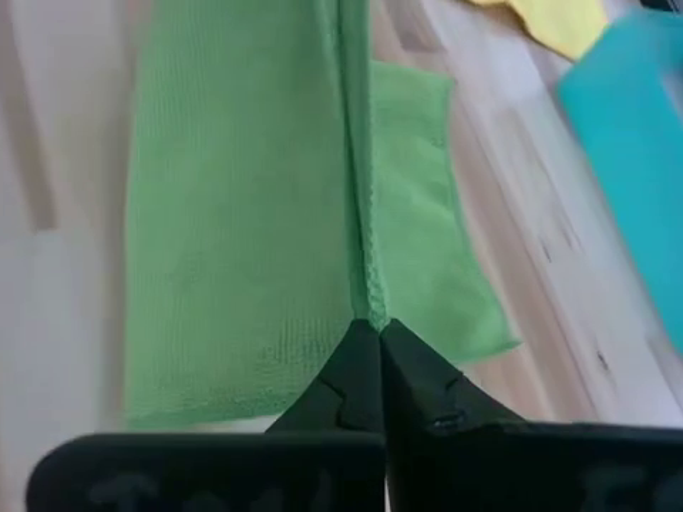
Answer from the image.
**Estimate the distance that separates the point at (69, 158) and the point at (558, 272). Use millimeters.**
About 287 millimetres, straight-line.

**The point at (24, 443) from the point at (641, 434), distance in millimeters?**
My estimate is 186 millimetres.

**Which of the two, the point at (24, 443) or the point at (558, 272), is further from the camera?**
It's the point at (558, 272).

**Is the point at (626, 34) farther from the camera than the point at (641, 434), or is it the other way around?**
I think the point at (626, 34).

